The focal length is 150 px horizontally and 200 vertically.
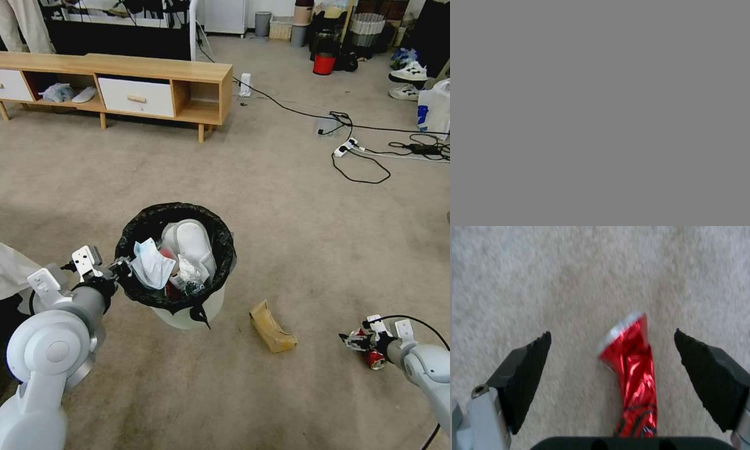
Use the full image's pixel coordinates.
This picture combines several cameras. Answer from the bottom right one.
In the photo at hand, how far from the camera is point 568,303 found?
6.91 inches

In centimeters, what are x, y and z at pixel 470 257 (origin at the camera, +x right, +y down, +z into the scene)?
(-15.7, -7.3, 18.2)

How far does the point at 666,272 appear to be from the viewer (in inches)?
7.36

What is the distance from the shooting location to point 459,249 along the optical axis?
0.600ft

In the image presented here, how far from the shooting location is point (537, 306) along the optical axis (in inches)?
6.84

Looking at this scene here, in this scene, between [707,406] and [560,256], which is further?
[560,256]

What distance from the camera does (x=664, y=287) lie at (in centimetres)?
18.3

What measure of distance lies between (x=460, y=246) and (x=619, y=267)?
19.4cm

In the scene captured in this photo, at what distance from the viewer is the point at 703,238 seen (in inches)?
7.78

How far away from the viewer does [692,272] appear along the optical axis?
0.19 m

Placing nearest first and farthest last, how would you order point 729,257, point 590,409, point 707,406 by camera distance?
point 707,406 < point 590,409 < point 729,257

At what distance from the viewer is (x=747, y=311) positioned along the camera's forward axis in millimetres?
182

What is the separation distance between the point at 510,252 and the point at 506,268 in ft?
0.06

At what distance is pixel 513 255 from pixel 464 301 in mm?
66

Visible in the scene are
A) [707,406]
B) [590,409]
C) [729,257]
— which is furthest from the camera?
[729,257]

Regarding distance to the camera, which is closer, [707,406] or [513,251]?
[707,406]

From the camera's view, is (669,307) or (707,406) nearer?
(707,406)

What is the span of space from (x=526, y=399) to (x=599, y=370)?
0.09m

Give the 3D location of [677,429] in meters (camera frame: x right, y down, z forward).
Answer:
(0.080, 0.071, 0.156)

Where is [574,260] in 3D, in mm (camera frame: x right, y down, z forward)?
(-32, -72, 186)

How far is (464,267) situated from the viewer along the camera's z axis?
0.588 ft

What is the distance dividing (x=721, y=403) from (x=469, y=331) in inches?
8.99

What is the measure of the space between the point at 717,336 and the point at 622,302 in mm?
115
